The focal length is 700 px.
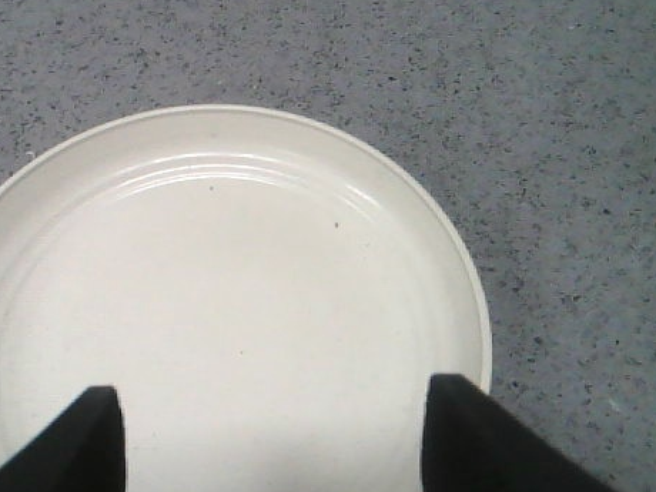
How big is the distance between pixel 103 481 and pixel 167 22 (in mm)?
311

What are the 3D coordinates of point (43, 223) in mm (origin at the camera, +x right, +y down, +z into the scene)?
(-113, -9, 276)

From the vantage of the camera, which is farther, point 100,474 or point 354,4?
point 354,4

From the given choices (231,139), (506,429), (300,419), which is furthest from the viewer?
(231,139)

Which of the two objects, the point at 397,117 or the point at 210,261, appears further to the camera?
the point at 397,117

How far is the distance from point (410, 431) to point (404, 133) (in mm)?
147

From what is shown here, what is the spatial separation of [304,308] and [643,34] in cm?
23.9

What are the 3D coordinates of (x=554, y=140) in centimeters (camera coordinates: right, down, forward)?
(10.2, -4.8, 33.6)

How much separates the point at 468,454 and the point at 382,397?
15.5 cm

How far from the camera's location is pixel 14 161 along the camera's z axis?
0.31 m

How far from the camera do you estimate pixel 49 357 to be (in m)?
0.26

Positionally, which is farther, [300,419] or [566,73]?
[566,73]

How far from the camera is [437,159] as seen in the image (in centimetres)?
32.7

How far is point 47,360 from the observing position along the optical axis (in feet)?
0.84

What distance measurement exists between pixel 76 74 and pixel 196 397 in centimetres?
18.4

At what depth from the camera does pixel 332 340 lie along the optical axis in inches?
10.51

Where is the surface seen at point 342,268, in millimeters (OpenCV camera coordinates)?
(6, 9, 283)

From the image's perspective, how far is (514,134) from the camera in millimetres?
337

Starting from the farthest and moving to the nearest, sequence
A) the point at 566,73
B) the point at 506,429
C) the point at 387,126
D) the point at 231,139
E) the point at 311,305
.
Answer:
the point at 566,73, the point at 387,126, the point at 231,139, the point at 311,305, the point at 506,429

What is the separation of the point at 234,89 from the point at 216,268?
0.345ft

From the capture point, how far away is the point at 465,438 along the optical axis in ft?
0.33

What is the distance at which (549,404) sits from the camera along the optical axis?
0.27 meters

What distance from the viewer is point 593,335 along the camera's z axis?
0.28m
